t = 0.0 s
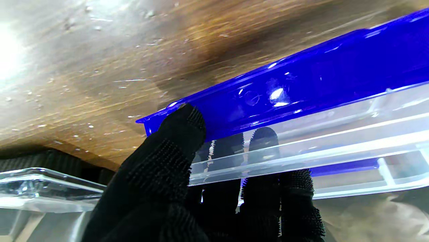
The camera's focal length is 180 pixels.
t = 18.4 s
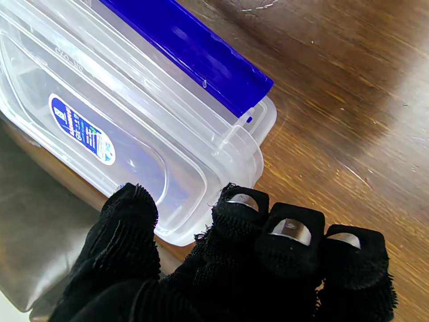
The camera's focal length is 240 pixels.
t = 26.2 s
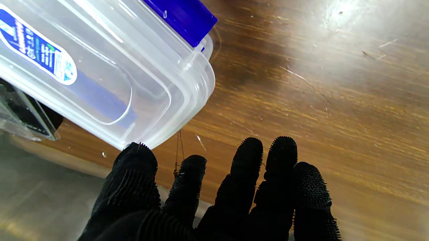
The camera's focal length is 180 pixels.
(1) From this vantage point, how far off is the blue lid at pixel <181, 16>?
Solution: 9.7 cm
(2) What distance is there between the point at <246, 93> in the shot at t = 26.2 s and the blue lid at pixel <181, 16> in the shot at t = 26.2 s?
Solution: 10.0 cm
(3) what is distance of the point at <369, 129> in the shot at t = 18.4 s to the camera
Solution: 13.3 cm
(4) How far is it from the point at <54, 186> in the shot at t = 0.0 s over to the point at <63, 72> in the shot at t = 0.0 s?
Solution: 16.5 cm
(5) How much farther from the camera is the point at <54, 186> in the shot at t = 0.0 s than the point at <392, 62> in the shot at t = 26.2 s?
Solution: 8.2 cm
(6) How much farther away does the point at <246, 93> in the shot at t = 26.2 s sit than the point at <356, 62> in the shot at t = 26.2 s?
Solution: 4.6 cm
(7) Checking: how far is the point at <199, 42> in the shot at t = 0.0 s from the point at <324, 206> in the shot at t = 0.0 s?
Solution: 41.5 cm
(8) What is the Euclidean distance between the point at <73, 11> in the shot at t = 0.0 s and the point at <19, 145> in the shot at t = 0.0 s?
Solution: 21.8 cm
